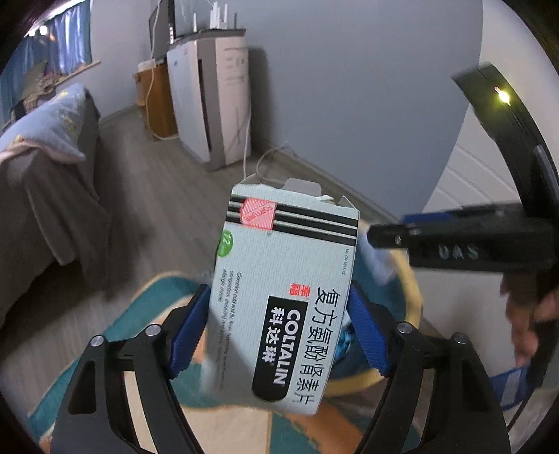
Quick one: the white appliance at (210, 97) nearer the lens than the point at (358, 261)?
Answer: nope
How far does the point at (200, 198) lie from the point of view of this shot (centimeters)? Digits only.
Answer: 74.2
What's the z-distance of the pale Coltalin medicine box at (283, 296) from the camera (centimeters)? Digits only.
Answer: 9.8
